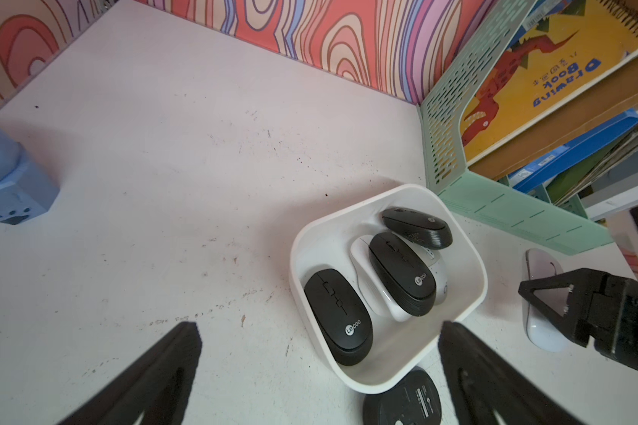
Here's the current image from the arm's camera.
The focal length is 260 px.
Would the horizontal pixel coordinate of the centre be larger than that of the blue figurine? yes
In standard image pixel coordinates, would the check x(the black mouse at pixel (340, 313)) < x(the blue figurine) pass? no
